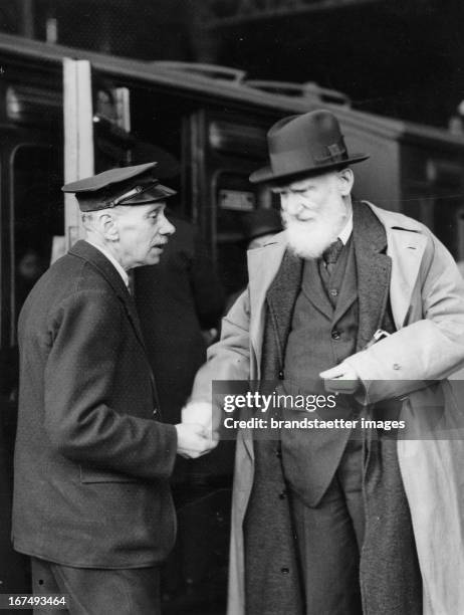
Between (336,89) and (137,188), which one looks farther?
(336,89)

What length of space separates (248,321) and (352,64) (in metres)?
3.15

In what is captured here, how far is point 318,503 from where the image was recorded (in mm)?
2715

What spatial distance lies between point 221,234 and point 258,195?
257 millimetres

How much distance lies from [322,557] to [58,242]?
1.53 metres

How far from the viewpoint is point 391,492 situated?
2.66 m

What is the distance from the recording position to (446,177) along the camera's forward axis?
5266 mm

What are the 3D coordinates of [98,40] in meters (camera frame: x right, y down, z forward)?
(-0.68, -1.36, 4.51)

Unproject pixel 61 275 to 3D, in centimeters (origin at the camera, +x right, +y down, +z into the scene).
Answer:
(-49, -9, 255)

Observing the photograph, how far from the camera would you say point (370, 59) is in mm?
5605

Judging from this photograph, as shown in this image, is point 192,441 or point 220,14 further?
point 220,14

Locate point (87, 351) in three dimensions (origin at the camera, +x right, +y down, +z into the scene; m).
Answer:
(-0.39, 0.12, 2.40)

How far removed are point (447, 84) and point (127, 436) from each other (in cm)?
410

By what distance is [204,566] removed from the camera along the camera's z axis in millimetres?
3920

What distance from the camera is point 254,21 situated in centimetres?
566

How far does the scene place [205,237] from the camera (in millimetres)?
4102

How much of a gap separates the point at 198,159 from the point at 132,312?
65.9 inches

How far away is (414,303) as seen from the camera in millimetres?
2697

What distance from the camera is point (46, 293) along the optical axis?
252 centimetres

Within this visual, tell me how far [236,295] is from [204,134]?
0.79 m

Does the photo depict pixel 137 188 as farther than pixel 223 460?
No

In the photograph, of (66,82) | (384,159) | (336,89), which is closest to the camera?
(66,82)

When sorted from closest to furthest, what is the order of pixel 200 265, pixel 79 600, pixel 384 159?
pixel 79 600, pixel 200 265, pixel 384 159
